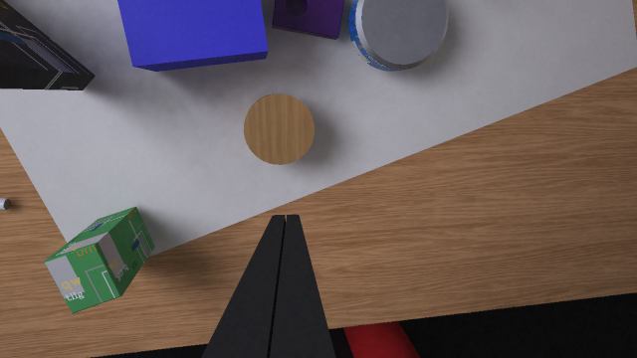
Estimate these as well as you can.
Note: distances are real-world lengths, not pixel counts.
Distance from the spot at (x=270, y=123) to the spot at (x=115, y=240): 15.5 centimeters
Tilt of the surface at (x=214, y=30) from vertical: 90 deg
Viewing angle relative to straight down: 15 deg
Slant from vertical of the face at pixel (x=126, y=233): 0 deg
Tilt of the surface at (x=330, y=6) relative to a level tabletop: 0 deg
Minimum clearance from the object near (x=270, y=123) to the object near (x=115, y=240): 12.3 centimeters
